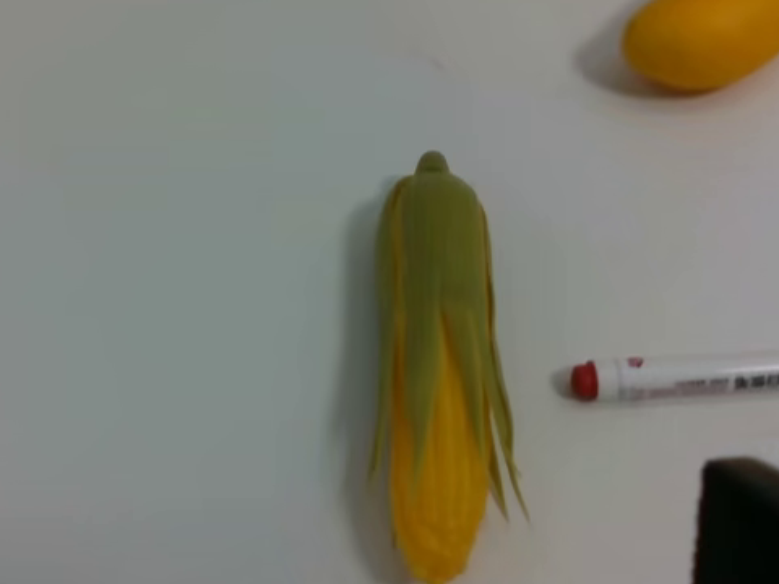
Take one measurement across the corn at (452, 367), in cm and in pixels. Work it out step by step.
True size: about 4.6 cm
Opposite edges: (378, 377), (499, 361)
Size in the image = sqrt((499 - 378)^2 + (377 - 361)^2) = 122 px
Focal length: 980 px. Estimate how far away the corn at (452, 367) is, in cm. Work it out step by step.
Distance = focal length * true size / size in the image = 980 * 4.6 / 122 = 37.0 cm
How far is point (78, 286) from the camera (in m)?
0.449
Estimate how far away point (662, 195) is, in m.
0.468
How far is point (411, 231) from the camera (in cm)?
40.9
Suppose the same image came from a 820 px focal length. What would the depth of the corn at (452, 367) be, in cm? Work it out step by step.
Distance = focal length * true size / size in the image = 820 * 4.6 / 122 = 30.9 cm
